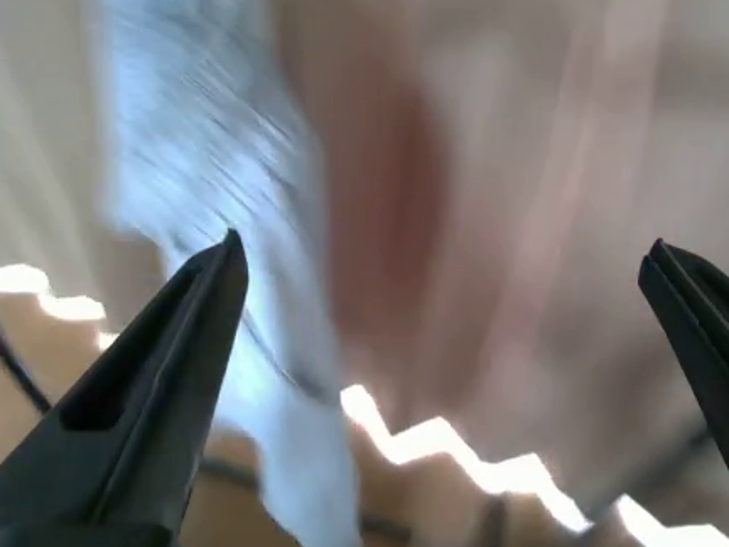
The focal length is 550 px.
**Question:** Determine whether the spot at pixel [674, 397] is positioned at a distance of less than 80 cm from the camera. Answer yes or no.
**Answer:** Yes.

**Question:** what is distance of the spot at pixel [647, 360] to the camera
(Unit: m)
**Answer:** Looks like 0.62 m.

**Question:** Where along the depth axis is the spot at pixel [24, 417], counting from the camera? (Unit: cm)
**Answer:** The camera is 97 cm from the spot at pixel [24, 417].

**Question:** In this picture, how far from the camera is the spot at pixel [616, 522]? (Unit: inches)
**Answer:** I'd say 35 in.

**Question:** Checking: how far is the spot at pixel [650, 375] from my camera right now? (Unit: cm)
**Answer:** Maybe 63 cm.

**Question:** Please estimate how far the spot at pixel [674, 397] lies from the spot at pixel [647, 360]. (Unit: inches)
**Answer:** Around 3 in.

